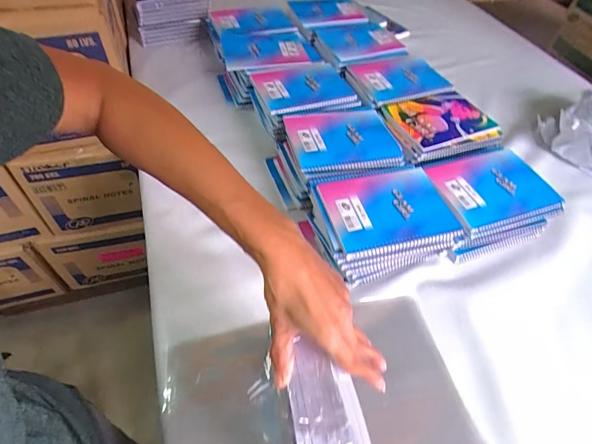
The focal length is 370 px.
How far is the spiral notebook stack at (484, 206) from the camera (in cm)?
69.1
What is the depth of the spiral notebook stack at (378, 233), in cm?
63.8
